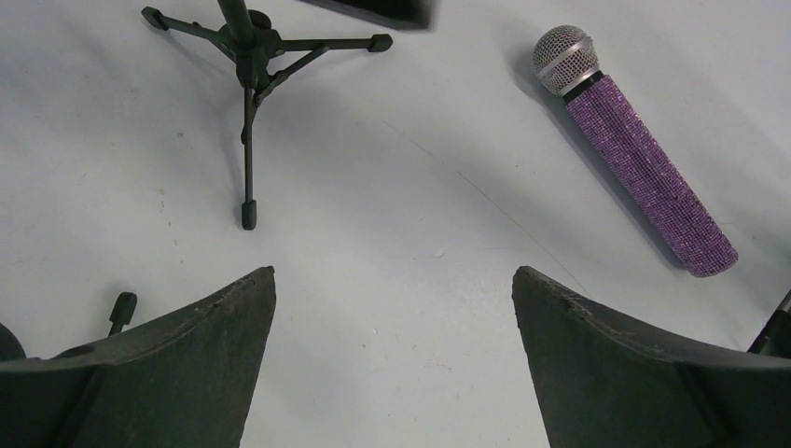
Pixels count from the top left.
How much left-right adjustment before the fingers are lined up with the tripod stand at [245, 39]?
left by 9.5 cm
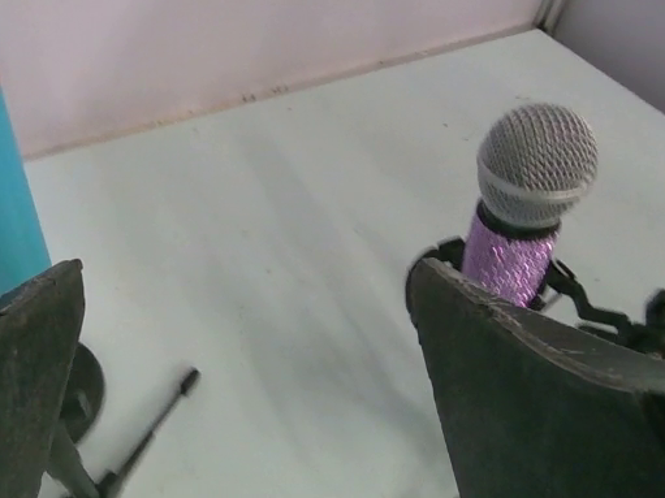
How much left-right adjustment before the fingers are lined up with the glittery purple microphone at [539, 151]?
right by 12.6 cm
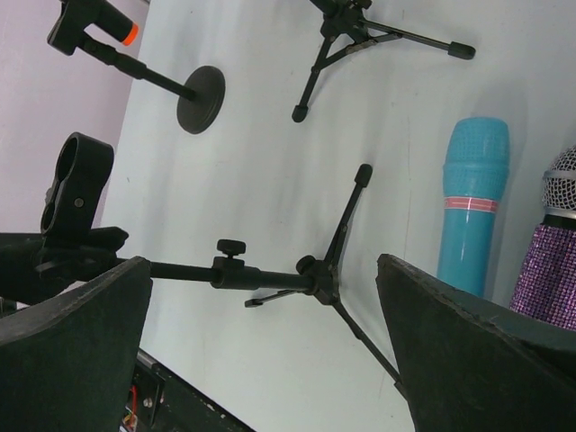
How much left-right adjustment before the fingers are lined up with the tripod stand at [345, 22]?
right by 7.6 cm
